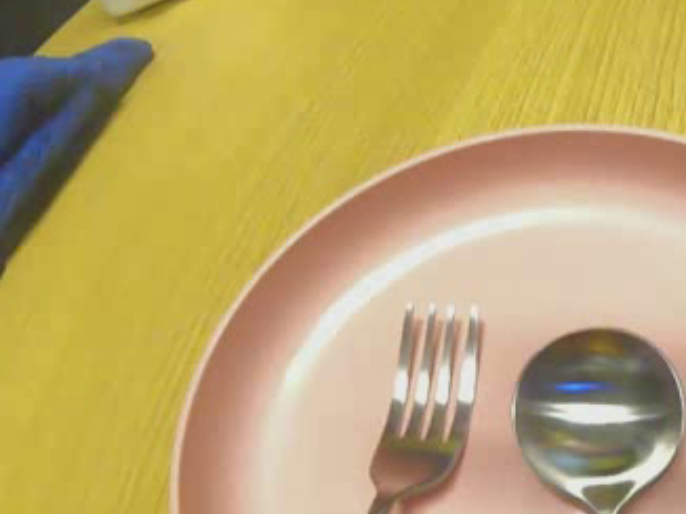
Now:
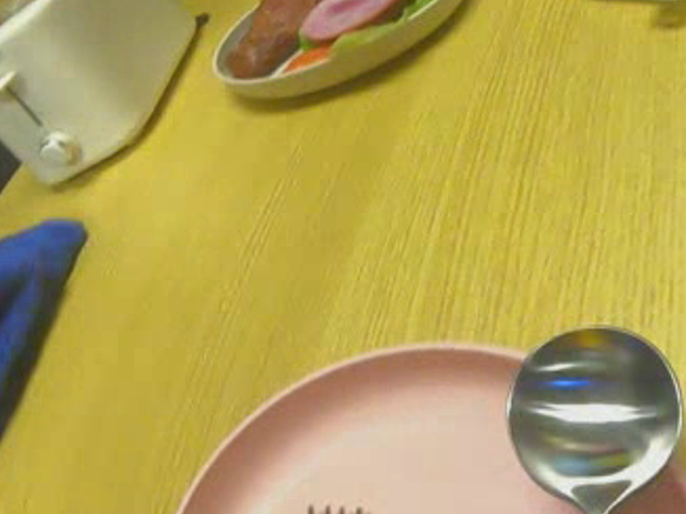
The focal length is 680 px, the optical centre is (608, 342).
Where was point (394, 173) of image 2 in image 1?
[527, 6]
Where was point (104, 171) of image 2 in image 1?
[180, 3]
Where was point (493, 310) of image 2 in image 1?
[645, 122]
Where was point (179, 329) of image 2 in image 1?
[254, 137]
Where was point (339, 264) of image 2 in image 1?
[460, 79]
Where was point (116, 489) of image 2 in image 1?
[141, 304]
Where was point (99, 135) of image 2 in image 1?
out of view
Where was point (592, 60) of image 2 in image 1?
out of view
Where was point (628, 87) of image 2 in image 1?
out of view
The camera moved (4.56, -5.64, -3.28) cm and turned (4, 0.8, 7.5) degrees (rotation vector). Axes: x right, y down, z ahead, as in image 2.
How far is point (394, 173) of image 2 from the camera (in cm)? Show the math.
In image 1: (527, 6)
Lens distortion: too large to triangulate
Depth by eye: about 33.0 cm
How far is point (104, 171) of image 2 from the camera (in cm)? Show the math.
In image 1: (180, 3)
Lens distortion: too large to triangulate
Depth by eye: about 39.1 cm
